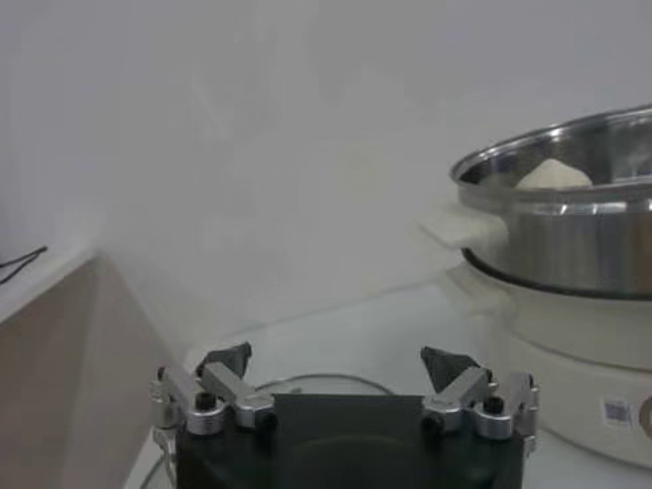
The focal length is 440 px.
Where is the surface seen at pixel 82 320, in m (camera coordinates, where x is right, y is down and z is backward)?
(-0.396, 0.124, -0.701)

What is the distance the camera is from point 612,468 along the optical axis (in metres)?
0.33

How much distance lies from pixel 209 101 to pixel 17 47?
0.26 meters

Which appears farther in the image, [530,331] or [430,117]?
[430,117]

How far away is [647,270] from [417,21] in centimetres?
45.8

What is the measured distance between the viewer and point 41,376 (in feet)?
2.39

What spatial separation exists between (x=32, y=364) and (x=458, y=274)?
2.344 feet

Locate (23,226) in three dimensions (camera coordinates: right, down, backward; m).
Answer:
(-0.460, -0.027, -0.651)

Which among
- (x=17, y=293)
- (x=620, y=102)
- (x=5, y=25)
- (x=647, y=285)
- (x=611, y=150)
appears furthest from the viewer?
(x=620, y=102)

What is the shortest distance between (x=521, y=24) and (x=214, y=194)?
1.600 ft

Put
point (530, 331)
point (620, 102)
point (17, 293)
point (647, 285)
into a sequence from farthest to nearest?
point (620, 102) > point (17, 293) > point (530, 331) > point (647, 285)

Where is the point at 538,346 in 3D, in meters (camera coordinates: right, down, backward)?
(0.167, 0.080, -0.343)

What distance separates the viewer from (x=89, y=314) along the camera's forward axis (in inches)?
27.50

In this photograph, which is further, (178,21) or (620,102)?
(620,102)

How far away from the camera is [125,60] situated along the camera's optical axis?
1.930 feet

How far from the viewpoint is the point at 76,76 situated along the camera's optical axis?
1.941ft

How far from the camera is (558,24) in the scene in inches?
23.28

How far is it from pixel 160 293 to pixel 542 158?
57.0cm

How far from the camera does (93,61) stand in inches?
23.12

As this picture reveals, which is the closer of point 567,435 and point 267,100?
point 567,435

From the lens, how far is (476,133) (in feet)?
2.08

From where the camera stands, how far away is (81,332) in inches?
27.85

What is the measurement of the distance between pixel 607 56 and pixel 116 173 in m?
0.72
